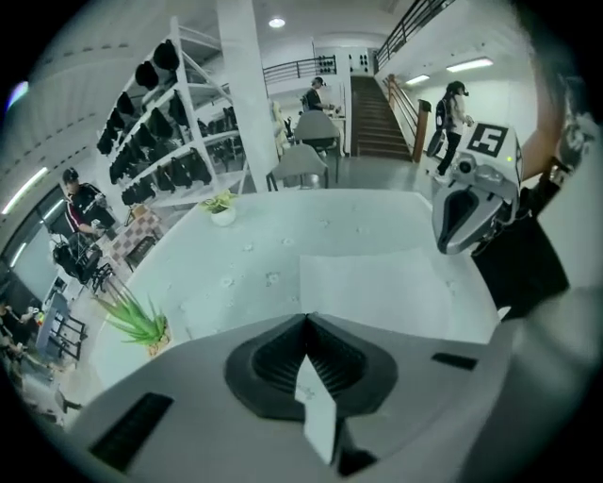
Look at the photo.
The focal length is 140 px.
Which is closer to where the photo was taken from, point x=346, y=150 or the sheet at x=377, y=283?
[a] the sheet at x=377, y=283 [b] point x=346, y=150
-> a
what depth is point x=351, y=120 at
[a] 7671mm [b] 14746mm [c] 3991mm [d] 2076mm
-> d
Of the two, point x=271, y=165 and point x=425, y=324, which is closest to the camera?
[a] point x=425, y=324 [b] point x=271, y=165
-> a
How far is point x=241, y=233 from where the picture was taken?
[a] 661mm [b] 309mm
-> b
What's the camera depth reading for point x=207, y=281?
[a] 122mm [b] 405mm [c] 67mm [d] 222mm
-> d
Say how far point x=271, y=165 is from the sheet at x=377, y=283.
[a] 1436mm [b] 384mm [c] 596mm [d] 925mm
-> a
